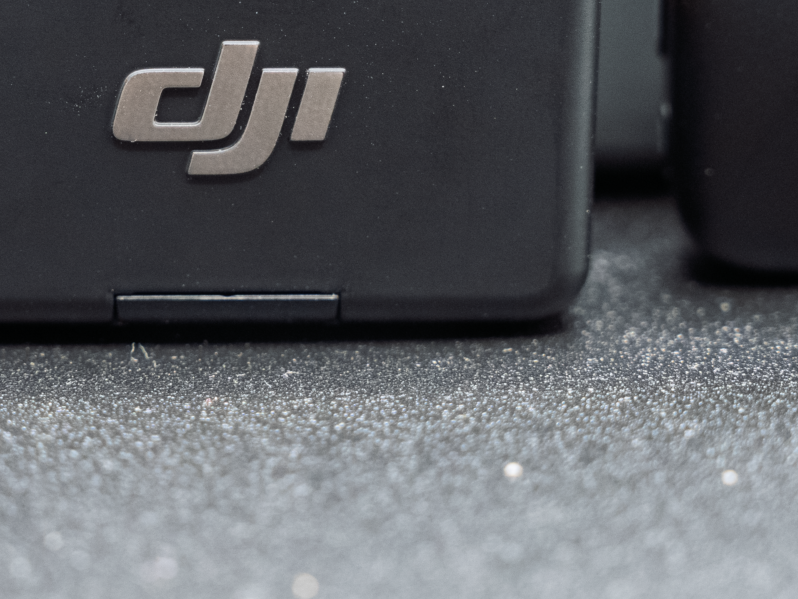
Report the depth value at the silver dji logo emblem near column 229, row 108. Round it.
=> ~18 centimeters
